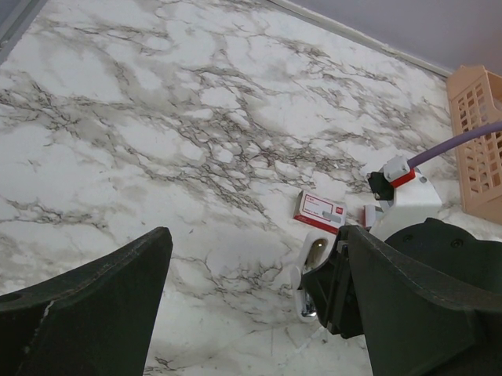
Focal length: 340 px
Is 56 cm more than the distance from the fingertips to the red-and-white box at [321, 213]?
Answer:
yes
